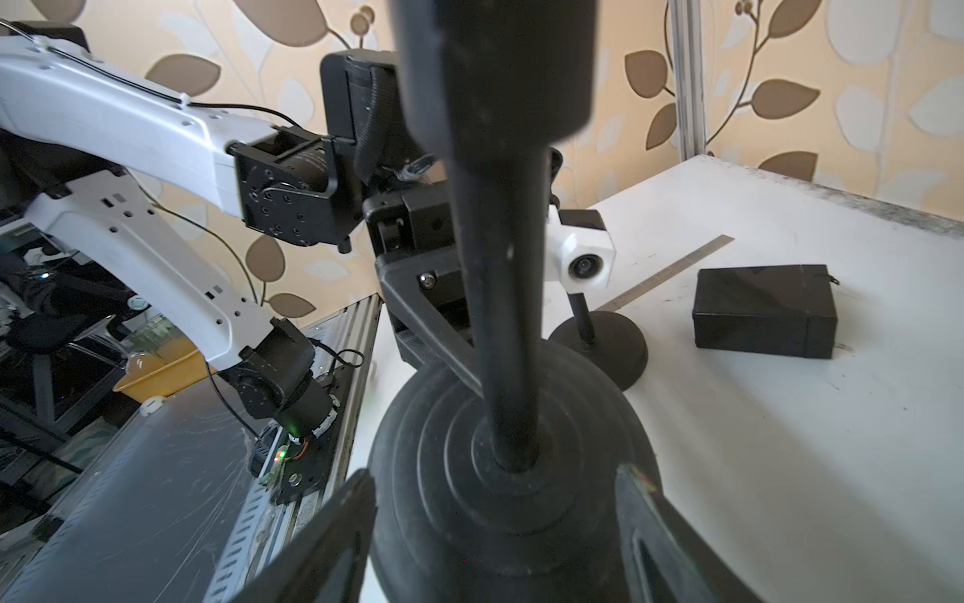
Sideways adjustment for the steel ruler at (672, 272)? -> Right by 23.5 centimeters
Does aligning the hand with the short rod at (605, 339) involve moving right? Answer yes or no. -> Yes
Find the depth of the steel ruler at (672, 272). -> 44.1 centimeters
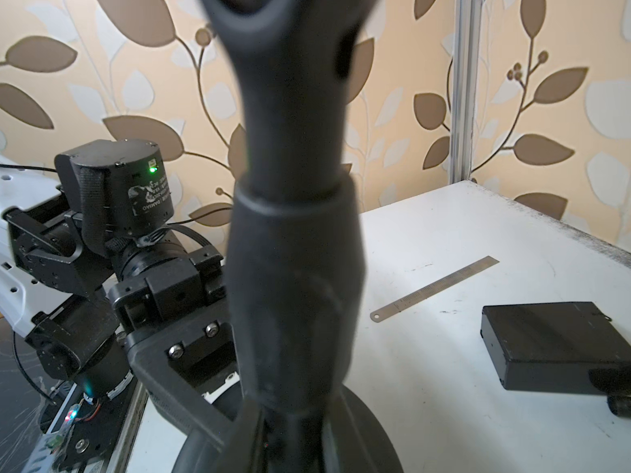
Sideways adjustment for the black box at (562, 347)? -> Right by 25.9 centimeters
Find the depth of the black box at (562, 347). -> 25.8 centimeters
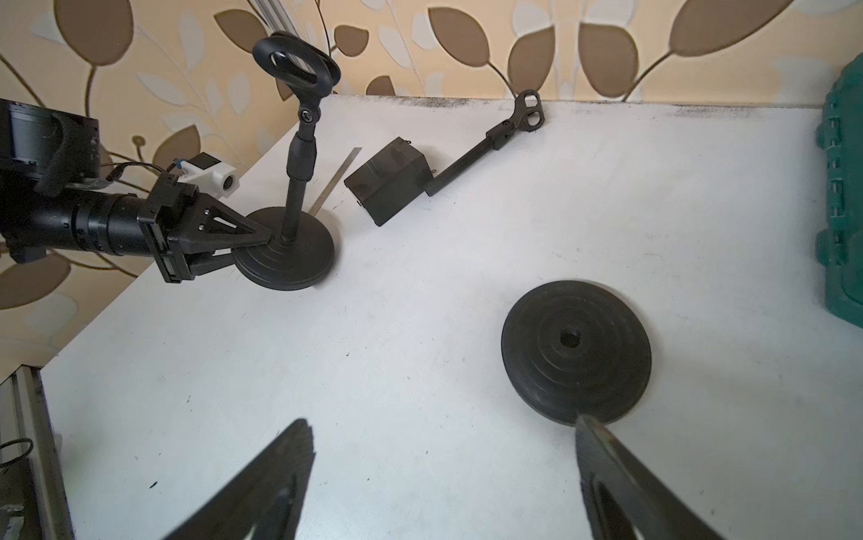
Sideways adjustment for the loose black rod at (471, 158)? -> Right by 4.2 centimeters
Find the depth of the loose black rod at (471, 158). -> 41.0 centimeters
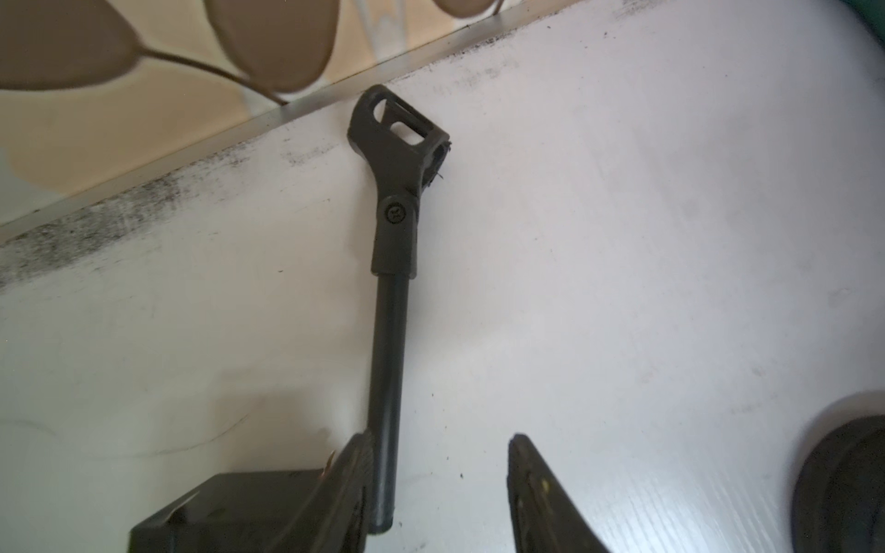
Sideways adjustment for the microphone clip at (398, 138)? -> Left by 2.2 centimeters
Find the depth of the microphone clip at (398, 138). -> 15.6 centimeters
